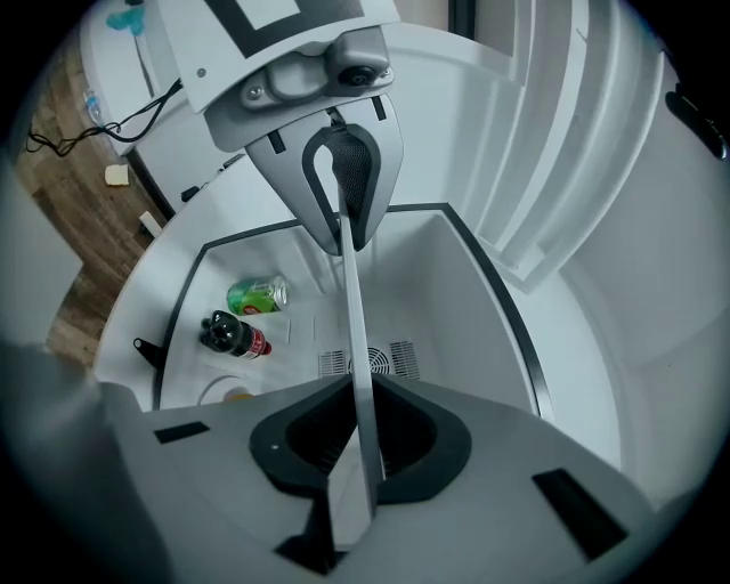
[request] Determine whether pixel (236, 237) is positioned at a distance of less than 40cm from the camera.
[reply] Yes
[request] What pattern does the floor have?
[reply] The floor has a brown wood-grain plank pattern.
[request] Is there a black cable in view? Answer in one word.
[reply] Yes
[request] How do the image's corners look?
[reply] The corners are dark, as in a fisheye view.
